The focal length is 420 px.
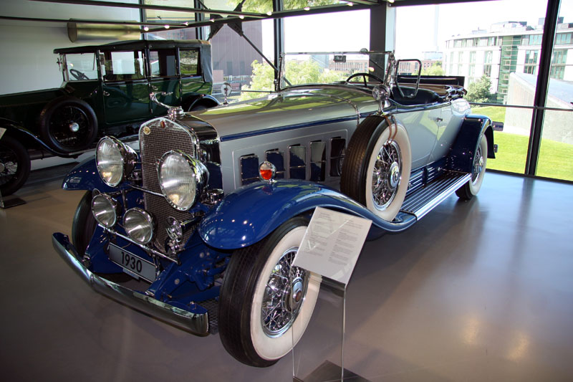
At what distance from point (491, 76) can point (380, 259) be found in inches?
217

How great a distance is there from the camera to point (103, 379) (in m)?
2.35

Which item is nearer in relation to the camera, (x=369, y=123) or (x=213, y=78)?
(x=369, y=123)

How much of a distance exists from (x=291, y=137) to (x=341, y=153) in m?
0.61

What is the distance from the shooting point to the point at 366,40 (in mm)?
8227

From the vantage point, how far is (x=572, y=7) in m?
6.16

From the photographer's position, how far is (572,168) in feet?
32.3

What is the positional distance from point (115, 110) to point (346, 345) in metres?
6.16

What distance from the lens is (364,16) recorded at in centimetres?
831

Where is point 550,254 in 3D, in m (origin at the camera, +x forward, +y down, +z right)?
(3.85, 0.58, 2.42)

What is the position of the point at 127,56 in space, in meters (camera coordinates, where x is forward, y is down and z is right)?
(7.34, -2.36, -2.78)

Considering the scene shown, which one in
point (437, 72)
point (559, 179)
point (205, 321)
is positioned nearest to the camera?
point (205, 321)

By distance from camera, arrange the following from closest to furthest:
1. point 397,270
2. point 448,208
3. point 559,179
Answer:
point 397,270 → point 448,208 → point 559,179

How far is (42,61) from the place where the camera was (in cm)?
810

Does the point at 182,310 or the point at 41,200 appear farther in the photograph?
the point at 41,200

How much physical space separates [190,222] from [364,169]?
128cm

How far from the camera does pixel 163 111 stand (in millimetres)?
7840

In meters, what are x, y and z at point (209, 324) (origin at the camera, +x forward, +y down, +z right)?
(2.25, 0.72, -0.41)

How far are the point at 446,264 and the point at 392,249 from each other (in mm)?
505

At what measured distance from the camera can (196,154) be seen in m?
2.61

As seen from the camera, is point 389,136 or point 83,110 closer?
point 389,136

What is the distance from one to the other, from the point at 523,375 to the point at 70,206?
4.98 m

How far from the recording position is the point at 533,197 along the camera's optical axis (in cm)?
537
